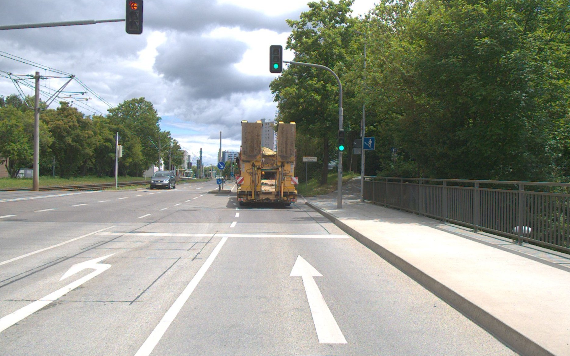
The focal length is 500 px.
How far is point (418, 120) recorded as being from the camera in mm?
20286

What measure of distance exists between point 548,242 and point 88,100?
3101 cm

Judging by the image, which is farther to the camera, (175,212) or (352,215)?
(175,212)

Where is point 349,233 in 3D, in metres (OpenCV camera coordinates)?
(1.67, 1.39, 12.95)

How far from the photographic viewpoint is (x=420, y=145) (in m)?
20.2

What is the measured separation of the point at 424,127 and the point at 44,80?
83.9 ft

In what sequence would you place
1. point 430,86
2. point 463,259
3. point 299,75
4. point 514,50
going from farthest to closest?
point 299,75
point 430,86
point 514,50
point 463,259

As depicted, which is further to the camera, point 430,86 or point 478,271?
point 430,86

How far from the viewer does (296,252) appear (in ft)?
32.3

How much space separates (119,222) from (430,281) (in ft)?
35.0

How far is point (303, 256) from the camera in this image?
9.28m

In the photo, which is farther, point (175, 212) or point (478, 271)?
point (175, 212)

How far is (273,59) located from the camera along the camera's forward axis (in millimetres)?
19532

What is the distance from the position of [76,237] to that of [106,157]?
63025mm

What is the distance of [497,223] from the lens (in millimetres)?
11049

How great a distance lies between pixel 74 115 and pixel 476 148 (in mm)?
49458

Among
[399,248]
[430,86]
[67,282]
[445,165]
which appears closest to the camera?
[67,282]

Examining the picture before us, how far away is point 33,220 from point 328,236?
29.5 feet

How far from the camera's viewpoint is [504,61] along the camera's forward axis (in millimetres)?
14389

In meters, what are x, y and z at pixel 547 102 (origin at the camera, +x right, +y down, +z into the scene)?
(8.35, -2.30, 15.69)

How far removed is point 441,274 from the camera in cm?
693

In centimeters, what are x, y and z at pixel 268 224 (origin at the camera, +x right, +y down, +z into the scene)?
(-50, 133, 1479)

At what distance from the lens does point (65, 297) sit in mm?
6134
